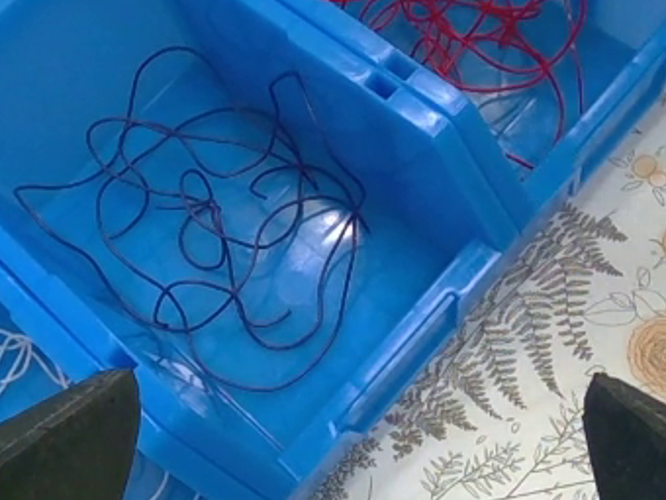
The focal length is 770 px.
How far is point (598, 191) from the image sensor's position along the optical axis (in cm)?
38.6

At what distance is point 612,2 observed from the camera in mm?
393

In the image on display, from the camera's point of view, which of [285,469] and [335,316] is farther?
[335,316]

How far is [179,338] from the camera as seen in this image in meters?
0.39

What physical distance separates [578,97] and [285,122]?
0.15 meters

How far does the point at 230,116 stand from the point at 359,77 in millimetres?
144

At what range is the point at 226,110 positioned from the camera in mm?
430

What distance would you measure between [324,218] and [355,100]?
98 mm

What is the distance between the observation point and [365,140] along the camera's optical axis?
0.34 m

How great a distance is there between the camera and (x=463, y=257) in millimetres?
325

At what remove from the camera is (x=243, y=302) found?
393 millimetres

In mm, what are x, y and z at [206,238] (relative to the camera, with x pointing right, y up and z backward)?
(-66, 6, -409)

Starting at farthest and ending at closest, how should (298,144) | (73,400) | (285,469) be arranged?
(298,144) > (285,469) > (73,400)

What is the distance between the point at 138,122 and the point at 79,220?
6.2cm

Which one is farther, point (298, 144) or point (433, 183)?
point (298, 144)

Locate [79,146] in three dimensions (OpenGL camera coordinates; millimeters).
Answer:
(-135, 55, -419)

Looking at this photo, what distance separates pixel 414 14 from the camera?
43.8cm
